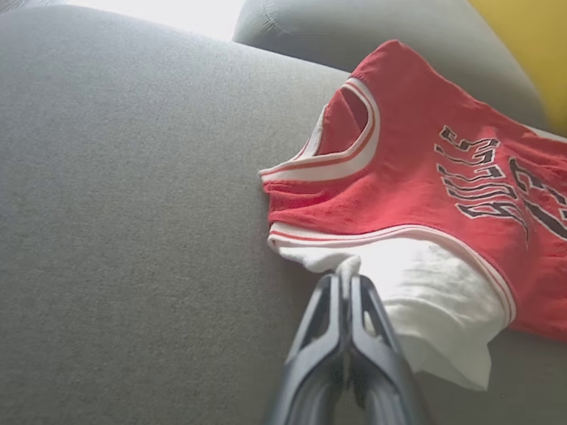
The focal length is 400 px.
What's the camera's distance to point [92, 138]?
28.0 cm
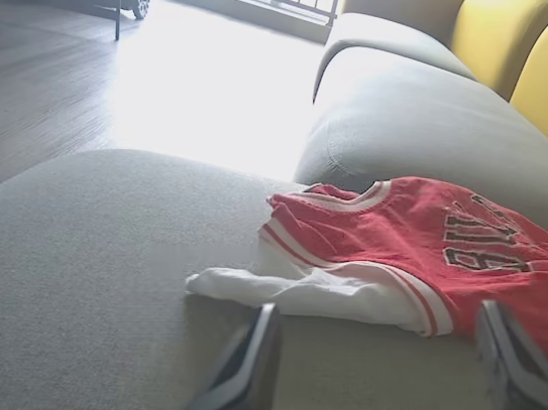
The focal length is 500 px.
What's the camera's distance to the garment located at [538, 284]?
29.4 cm
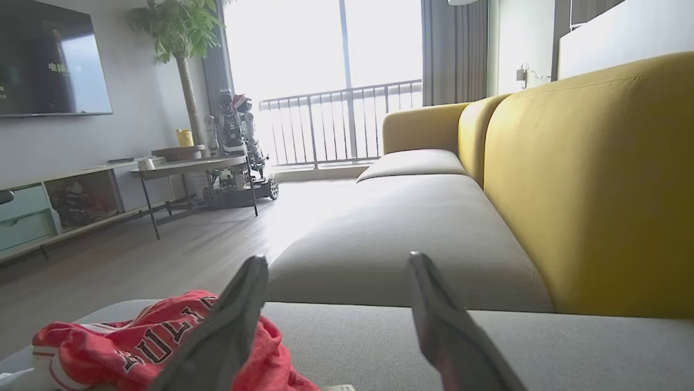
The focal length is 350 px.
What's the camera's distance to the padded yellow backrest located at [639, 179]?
47.0 cm
